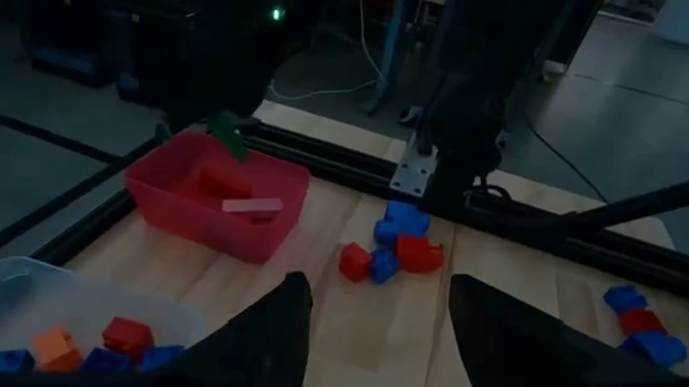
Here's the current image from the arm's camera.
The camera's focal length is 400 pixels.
Prompt: If a robot correctly reported which side of the red cube at (128, 339) the red block at (355, 258) is on, what did it report, right or left?
Response: right

Prompt: Viewing this image upside down (turned, not mirrored), which side of the red block at (355, 258) is the red cube at (128, 339) on, right or left?
Response: right

